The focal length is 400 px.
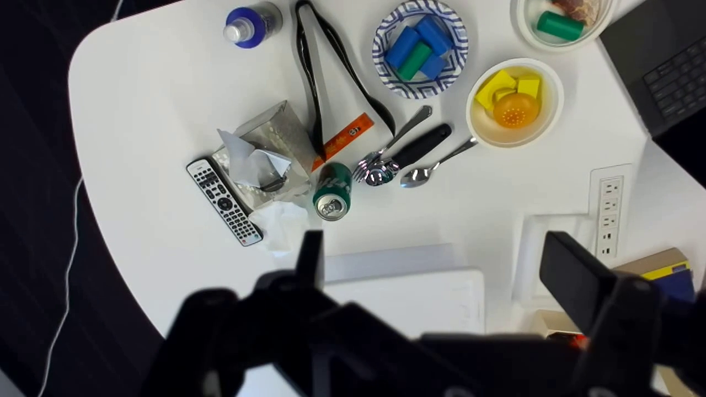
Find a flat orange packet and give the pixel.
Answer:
[346,136]

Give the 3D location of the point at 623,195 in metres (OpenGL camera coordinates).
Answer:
(0.527, 0.009, -0.800)

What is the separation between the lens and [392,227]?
33.61 inches

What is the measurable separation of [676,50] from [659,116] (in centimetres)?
11.1

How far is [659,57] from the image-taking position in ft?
2.17

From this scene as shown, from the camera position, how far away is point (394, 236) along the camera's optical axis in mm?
865

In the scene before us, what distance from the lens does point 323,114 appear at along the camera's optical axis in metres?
0.74

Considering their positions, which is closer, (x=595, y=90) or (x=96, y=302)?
(x=595, y=90)

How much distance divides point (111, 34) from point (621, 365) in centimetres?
82.4

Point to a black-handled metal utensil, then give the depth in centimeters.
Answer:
(423,144), 73.7 centimeters

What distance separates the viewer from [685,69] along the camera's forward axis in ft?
2.19

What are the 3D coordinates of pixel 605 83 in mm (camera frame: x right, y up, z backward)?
(427, 200, -694)

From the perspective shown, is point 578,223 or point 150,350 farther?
point 150,350

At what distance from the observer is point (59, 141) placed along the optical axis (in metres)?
1.69

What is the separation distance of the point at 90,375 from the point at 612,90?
2.88 meters

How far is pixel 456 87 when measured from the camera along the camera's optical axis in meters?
0.70

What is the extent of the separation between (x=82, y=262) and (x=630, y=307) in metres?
2.35

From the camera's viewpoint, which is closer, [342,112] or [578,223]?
[342,112]

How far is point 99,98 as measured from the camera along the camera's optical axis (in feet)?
2.42
